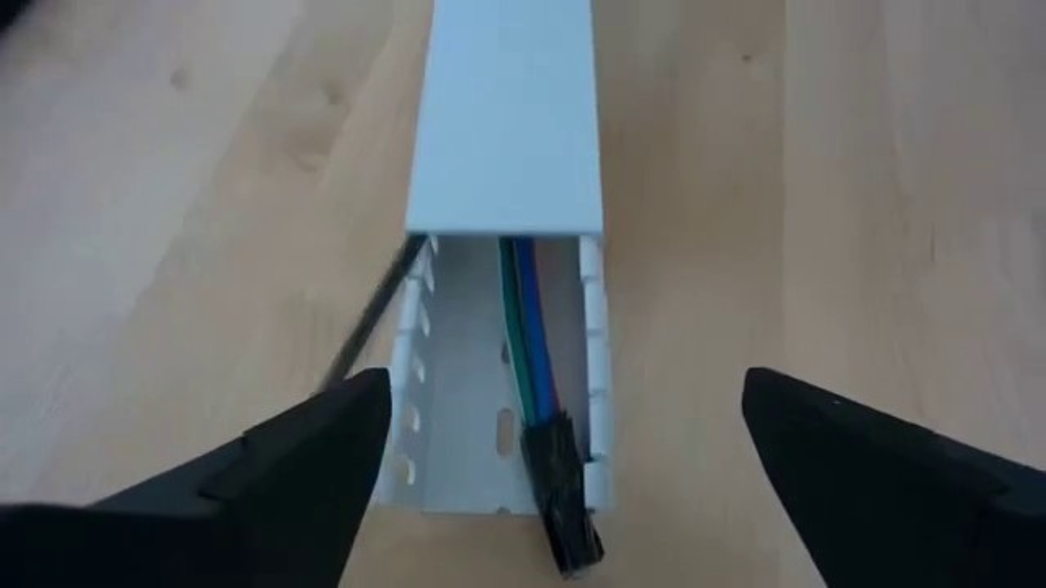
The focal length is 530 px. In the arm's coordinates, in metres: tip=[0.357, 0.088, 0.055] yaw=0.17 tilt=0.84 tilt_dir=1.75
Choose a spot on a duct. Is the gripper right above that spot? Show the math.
Duct: at (507, 147)
Going straight down, the gripper lands at: (564, 442)
Error right in the image: about -0.015 m
Error up in the image: about 0.070 m
Image right, in the arm's axes = (cos(yaw), sin(yaw)) = (cos(0.17), sin(0.17)) = (0.986, 0.169)
Image up, in the arm's axes = (-sin(yaw), cos(yaw)) = (-0.169, 0.986)
Move = error right * image right + error up * image up = -0.015 * (0.986, 0.169) + 0.070 * (-0.169, 0.986) = (-0.027, 0.066) m
New position = tip + move = (0.357, 0.088) + (-0.027, 0.066) = (0.330, 0.154) m
Distance to move = sqrt((-0.027)^2 + 0.066^2) = 0.071 m
Lined up (within 0.02 m)? 0.071 >= 0.02, so no
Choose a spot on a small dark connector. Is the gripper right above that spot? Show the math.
Small dark connector: at (563, 489)
Going straight down, the gripper lands at: (564, 442)
Error right in the image: about -0.001 m
Error up in the image: about -0.012 m
Image right, in the arm's axes = (cos(yaw), sin(yaw)) = (cos(0.17), sin(0.17)) = (0.986, 0.169)
Image up, in the arm's axes = (-sin(yaw), cos(yaw)) = (-0.169, 0.986)
Move = error right * image right + error up * image up = -0.001 * (0.986, 0.169) + (-0.012) * (-0.169, 0.986) = (0.001, -0.012) m
New position = tip + move = (0.357, 0.088) + (0.001, -0.012) = (0.358, 0.076) m
Distance to move = sqrt(0.001^2 + (-0.012)^2) = 0.012 m
Lined up (within 0.02 m)? 0.012 < 0.02, so yes
